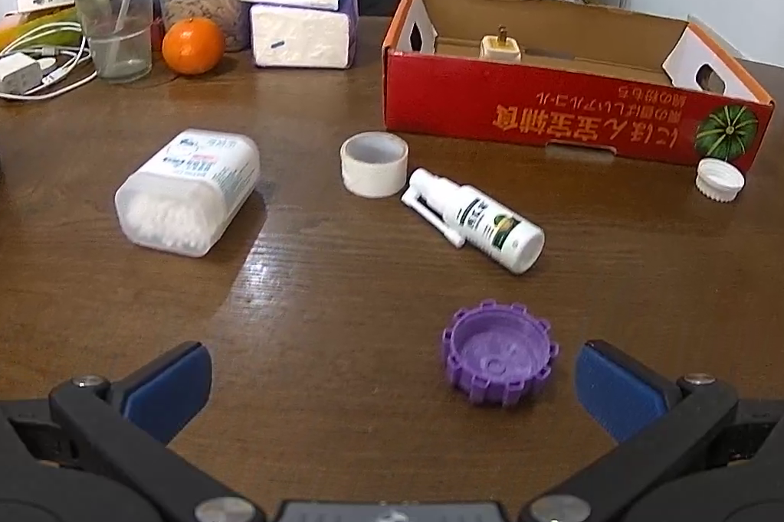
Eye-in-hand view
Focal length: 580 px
**Question:** Teleop here, how wide is the purple toothed cap at pixel x=496, y=354 so I can set the jaws (cm)? Leave out the unit.
**Answer:** 5.3

**Question:** depth from camera for the white spray bottle
I need it in cm. Leave out the unit.
**Answer:** 32.6

**Question:** how wide would u say the tape roll is
I need it in cm. Leave out the unit.
**Answer:** 4.4

**Question:** what depth is the white cap at pixel x=719, y=178 at
I need it in cm. Leave out the unit.
**Answer:** 39.6

**Question:** How far does the camera sit from the tape roll (cm)? Leave out the unit.
**Answer:** 36.8

**Question:** Looking at the white spray bottle, how wide is it (cm)? Leave out the unit.
**Answer:** 3.5

**Question:** How far does the cotton swab box at pixel x=188, y=190 lie from the point of view of this shot (cm)? Leave out the unit.
**Answer:** 30.9

**Question:** Find the distance between the red cardboard box at pixel x=574, y=108 and the camera. I need it in cm. Leave out the unit.
**Answer:** 41.9

